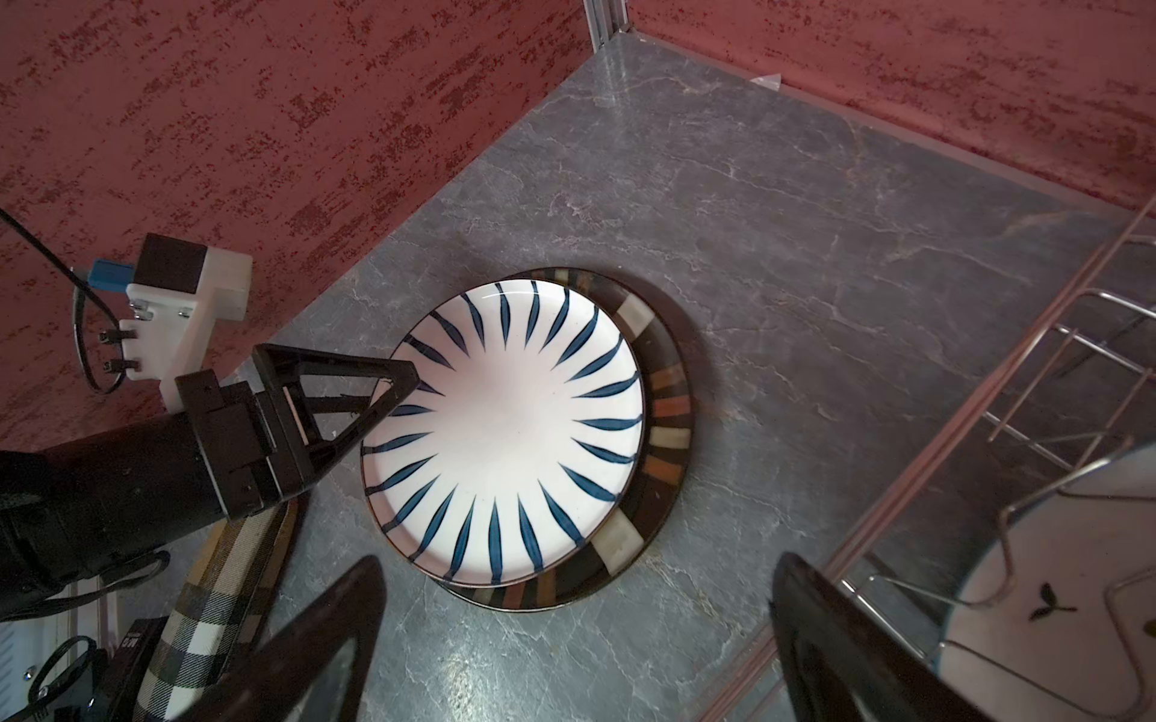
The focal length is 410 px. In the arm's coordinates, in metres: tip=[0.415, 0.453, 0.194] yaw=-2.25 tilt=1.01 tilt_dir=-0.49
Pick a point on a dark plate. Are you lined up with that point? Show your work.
Dark plate: at (662, 438)
Spot straight below the gripper: (651, 591)
Offset right in the image ≈ 0.017 m
Offset up in the image ≈ 0.077 m
Image right, in the arm's axes = (cos(yaw), sin(yaw)) = (cos(-2.25), sin(-2.25)) = (-0.628, -0.778)
Image up, in the arm's axes = (-sin(yaw), cos(yaw)) = (0.778, -0.628)
Move = offset right × image right + offset up × image up = 0.017 × (-0.628, -0.778) + 0.077 × (0.778, -0.628) = (0.049, -0.062) m
Goal = tip + move = (0.415, 0.453) + (0.049, -0.062) = (0.464, 0.391) m
Distance to move = √(0.049² + (-0.062)²) = 0.079 m
Lined up (within 0.02 m)? 0.079 ≥ 0.02, so no
